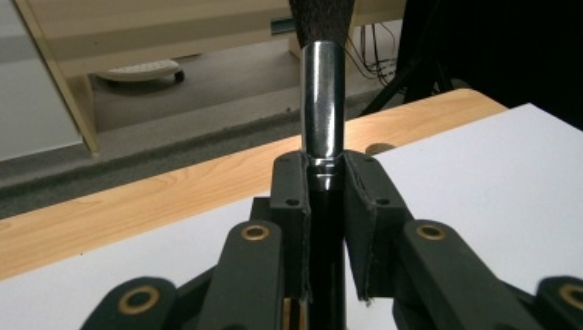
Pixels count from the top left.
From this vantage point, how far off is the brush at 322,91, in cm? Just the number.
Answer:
8.9
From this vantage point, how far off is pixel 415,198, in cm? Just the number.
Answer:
35.0
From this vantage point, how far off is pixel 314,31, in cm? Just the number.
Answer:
9.0
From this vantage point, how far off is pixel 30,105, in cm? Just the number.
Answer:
111.2
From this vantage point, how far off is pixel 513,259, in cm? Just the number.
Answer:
29.8
